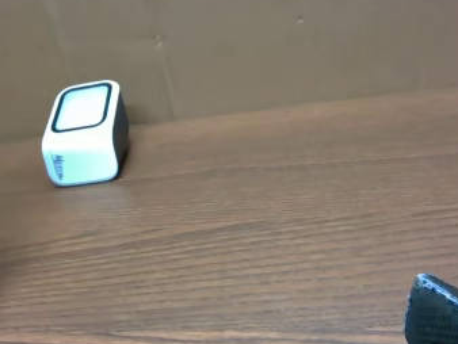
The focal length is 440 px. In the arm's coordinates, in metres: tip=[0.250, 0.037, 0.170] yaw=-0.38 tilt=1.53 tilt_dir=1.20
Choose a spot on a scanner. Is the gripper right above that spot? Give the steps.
Scanner: at (84, 134)
Where the gripper would land: below the image
Offset right in the image ≈ -0.159 m
Offset up in the image ≈ 0.394 m
Image right, in the arm's axes = (cos(yaw), sin(yaw)) = (cos(-0.38), sin(-0.38)) = (0.929, -0.371)
Image up, in the arm's axes = (-sin(yaw), cos(yaw)) = (0.371, 0.929)
Move = offset right × image right + offset up × image up = -0.159 × (0.929, -0.371) + 0.394 × (0.371, 0.929) = (-0.002, 0.425) m
Goal = tip + move = (0.250, 0.037) + (-0.002, 0.425) = (0.248, 0.462) m
Length of the move = √((-0.002)² + 0.425²) = 0.425 m
Lined up (within 0.02 m)? 0.425 ≥ 0.02, so no
